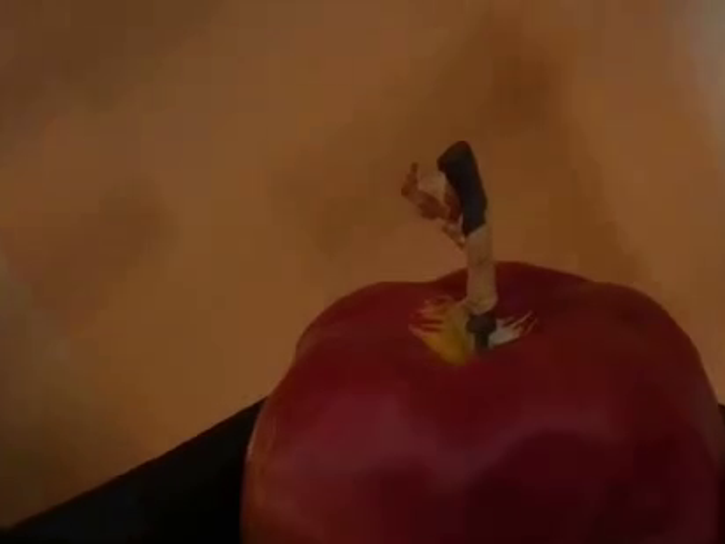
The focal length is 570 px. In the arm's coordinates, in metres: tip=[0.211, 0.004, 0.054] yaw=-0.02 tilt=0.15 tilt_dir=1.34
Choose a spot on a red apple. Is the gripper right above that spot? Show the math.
Red apple: at (486, 462)
Where the gripper would land: (492, 421)
Gap right in the image ~ -0.006 m
Gap up in the image ~ 0.013 m (as if seen from straight overhead; perspective puts the point's pixel below the landing spot)
Image right, in the arm's axes = (cos(yaw), sin(yaw)) = (cos(-0.02), sin(-0.02)) = (1.000, -0.020)
Image up, in the arm's axes = (-sin(yaw), cos(yaw)) = (0.020, 1.000)
Move = gap right * image right + gap up * image up = -0.006 * (1.000, -0.020) + 0.013 * (0.020, 1.000) = (-0.006, 0.013) m
Goal = tip + move = (0.211, 0.004) + (-0.006, 0.013) = (0.205, 0.017) m
Distance to move = sqrt((-0.006)**2 + 0.013**2) = 0.014 m
Lined up (within 0.02 m)? 0.014 < 0.02, so yes
